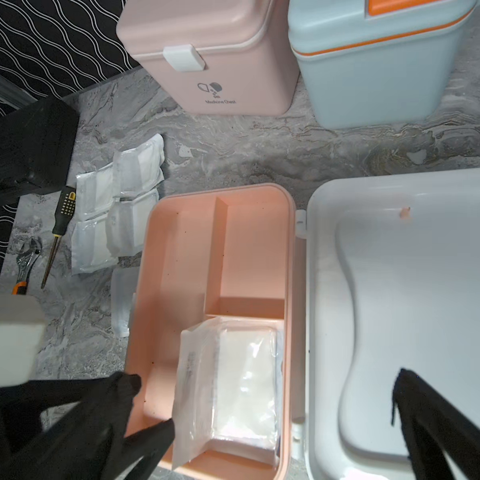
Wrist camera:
> Report the depth value at the white lid @ (434, 294). (in m) A rough figure will do. Return JSON.
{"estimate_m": 0.21}
> Is the white lid @ (434, 294) right of the gripper or left of it? Return JSON.
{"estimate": "right"}
